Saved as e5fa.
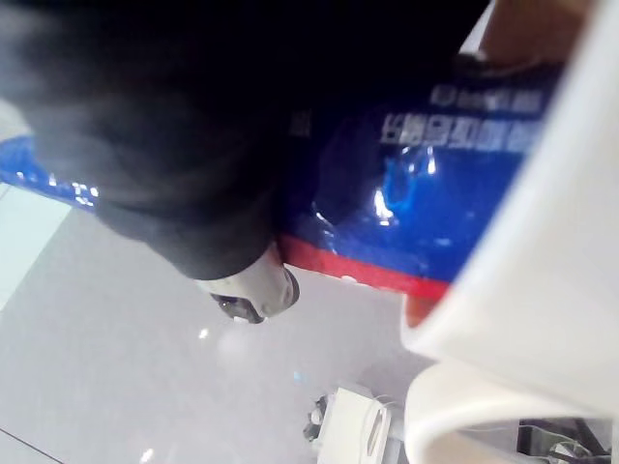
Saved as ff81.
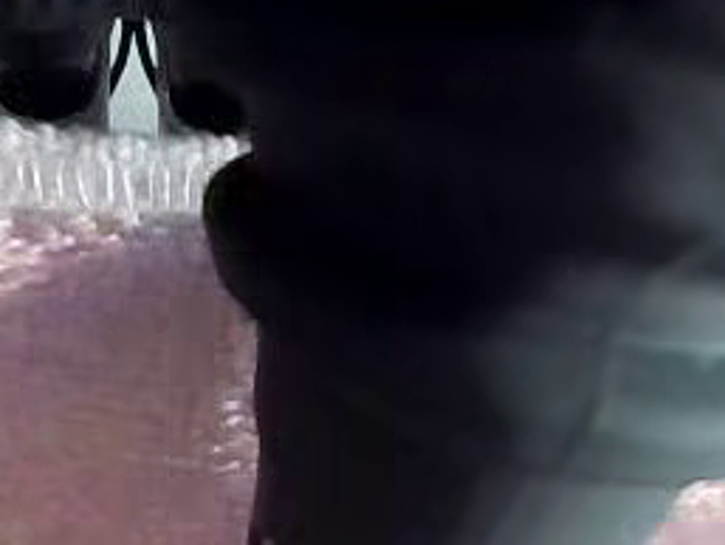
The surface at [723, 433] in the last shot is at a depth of 2.5 inches.
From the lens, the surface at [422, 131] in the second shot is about 2.3 inches away.
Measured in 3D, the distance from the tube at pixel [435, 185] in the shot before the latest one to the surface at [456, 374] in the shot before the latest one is 1.8 inches.
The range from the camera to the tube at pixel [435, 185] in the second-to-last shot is 2.6 inches.
